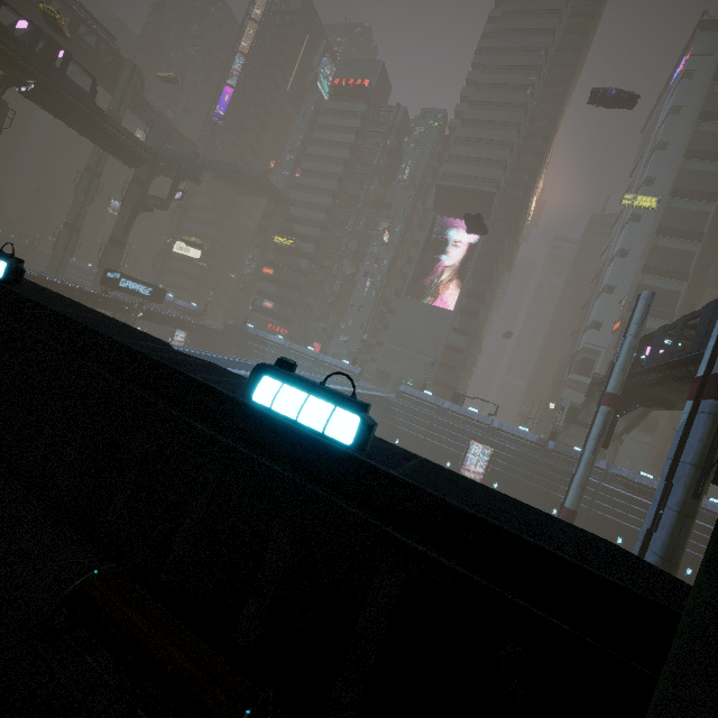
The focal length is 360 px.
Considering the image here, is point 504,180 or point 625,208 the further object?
point 625,208

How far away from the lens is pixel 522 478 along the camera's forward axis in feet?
129

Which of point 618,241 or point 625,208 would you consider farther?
point 625,208

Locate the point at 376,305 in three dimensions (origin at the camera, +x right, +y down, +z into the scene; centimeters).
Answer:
(299, -916, 6172)

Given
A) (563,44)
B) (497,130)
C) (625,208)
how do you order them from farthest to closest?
(625,208) > (563,44) > (497,130)

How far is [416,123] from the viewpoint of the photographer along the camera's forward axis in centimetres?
6369

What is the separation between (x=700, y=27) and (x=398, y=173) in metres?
52.0

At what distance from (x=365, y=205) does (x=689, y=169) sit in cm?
4930

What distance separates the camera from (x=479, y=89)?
55969 mm

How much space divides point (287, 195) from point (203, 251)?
839 inches

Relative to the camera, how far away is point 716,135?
5178 cm

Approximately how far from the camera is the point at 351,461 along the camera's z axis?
3012mm

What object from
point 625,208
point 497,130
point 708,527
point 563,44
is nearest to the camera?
point 708,527

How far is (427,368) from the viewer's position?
55.6 meters

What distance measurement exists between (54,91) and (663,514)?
56.9 meters

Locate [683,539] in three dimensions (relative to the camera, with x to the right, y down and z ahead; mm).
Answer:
(11761, 6520, 13000)

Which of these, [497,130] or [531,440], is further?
[497,130]

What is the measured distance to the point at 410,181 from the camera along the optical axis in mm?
62625

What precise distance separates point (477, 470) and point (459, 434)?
440 centimetres

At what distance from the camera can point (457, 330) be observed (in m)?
58.3

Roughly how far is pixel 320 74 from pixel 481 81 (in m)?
40.7

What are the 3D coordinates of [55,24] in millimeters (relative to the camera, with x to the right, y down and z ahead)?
(-28846, -31832, 34125)

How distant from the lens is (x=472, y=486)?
136 inches
